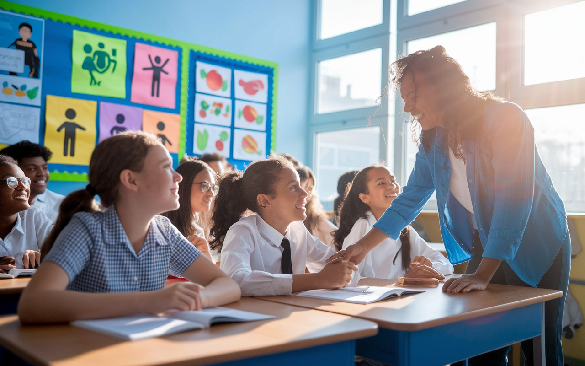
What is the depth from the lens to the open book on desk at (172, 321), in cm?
92.1
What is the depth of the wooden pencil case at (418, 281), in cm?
161.6
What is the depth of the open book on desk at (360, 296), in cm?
138.6
